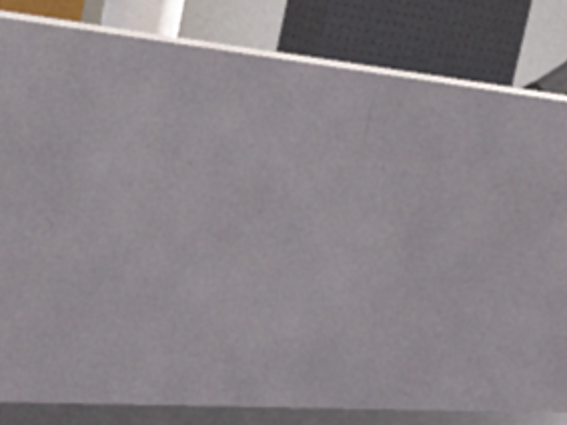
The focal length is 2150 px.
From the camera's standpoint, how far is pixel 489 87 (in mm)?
1026

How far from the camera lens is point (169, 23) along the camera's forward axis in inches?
64.19

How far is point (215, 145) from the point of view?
931 millimetres

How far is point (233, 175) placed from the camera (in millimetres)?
941

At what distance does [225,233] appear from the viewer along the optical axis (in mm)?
947
